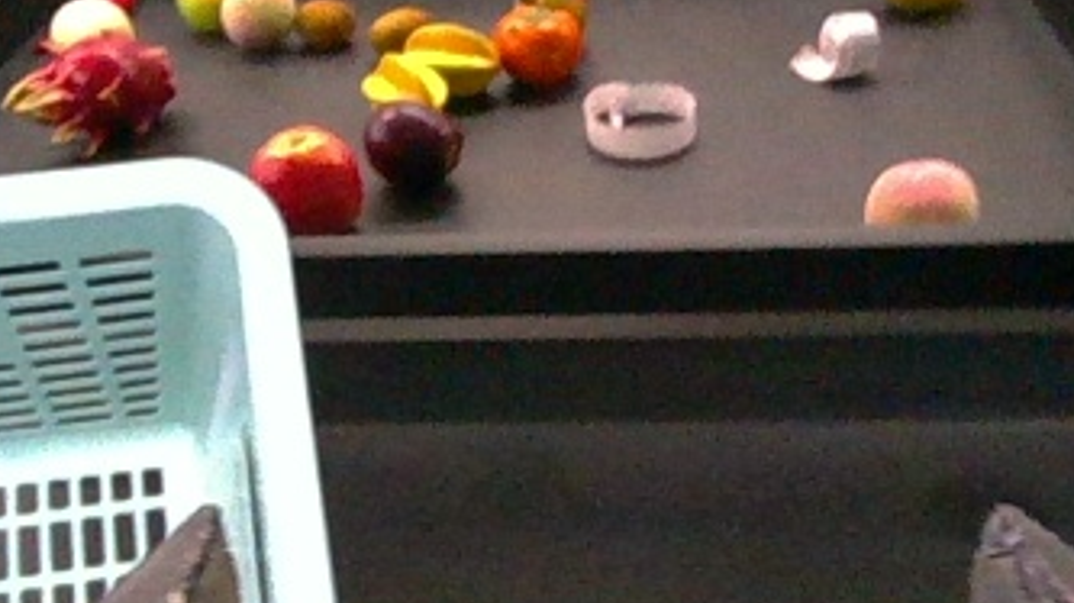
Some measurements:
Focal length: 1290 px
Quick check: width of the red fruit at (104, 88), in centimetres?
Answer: 9.4cm
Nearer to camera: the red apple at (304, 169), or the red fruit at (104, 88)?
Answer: the red apple
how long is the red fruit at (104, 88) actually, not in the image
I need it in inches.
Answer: 5.2in
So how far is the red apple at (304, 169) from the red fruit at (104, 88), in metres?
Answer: 0.276m
